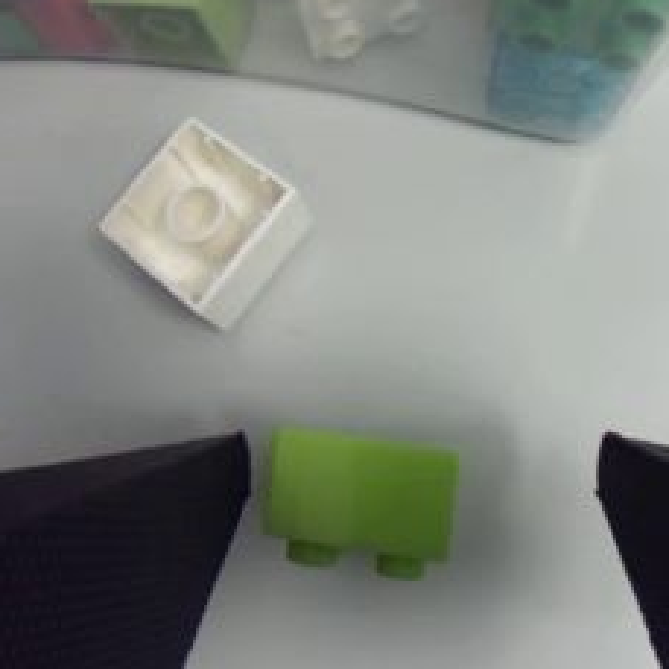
What's the span of the lime brick seen at <363, 498> along its longest direction? Answer in a sentence. -> From one end to the other, the lime brick seen at <363, 498> is roughly 3.1 centimeters.
From where this photo was taken, how far away is the white brick seen at <203, 223>? Answer in a sentence. -> The white brick seen at <203, 223> appears at a camera distance of 13.1 centimeters.
